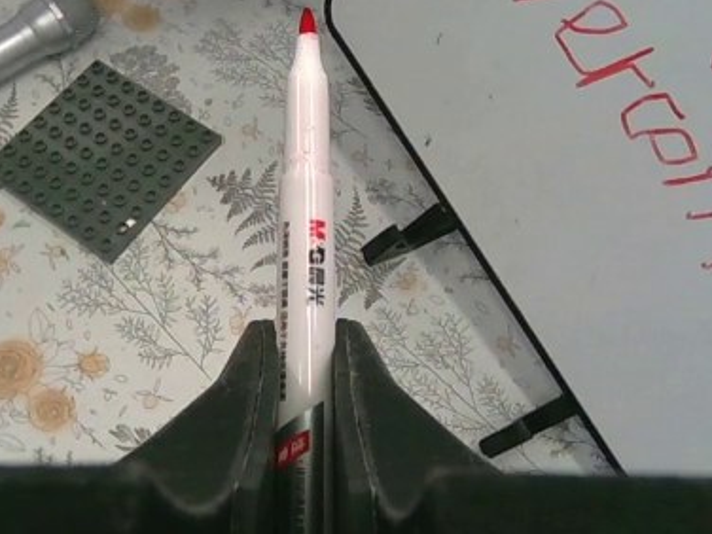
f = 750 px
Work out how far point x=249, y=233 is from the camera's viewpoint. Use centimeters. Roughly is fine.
54 centimeters.
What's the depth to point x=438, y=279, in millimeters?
534 millimeters.
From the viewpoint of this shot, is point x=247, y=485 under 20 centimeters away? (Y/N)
Y.
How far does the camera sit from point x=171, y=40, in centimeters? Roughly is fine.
61 centimeters.
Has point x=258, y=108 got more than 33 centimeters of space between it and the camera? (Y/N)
Y.
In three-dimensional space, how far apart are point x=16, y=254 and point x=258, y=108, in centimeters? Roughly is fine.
21 centimeters.
